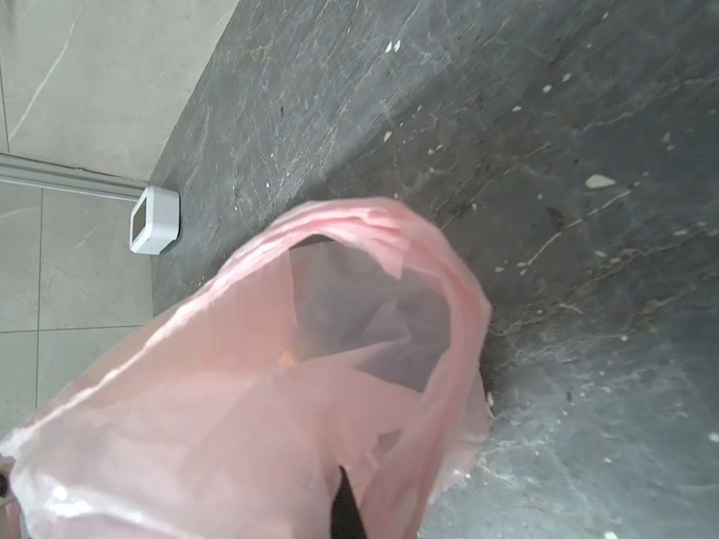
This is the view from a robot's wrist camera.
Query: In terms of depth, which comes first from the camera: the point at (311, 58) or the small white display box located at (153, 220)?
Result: The point at (311, 58) is the nearer one.
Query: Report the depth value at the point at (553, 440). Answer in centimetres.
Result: Close to 16.0 cm.
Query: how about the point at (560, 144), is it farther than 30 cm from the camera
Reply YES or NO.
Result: NO
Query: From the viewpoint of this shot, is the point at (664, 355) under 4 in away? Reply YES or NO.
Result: NO
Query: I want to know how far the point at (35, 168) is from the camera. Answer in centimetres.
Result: Estimated at 62.7 cm.
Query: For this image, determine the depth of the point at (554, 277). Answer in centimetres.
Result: Roughly 16.4 cm from the viewpoint.
